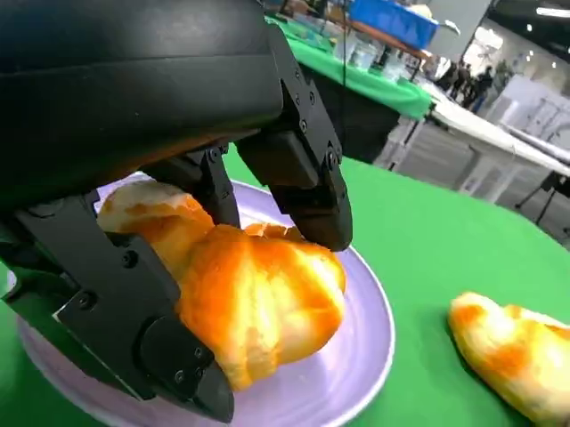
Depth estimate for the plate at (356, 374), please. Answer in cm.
17 cm
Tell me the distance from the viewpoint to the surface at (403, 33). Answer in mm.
919 mm
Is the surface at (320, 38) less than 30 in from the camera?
No
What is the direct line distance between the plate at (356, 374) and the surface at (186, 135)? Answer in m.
0.15 m
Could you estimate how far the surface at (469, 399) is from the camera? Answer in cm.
20 cm
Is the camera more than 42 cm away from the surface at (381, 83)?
Yes
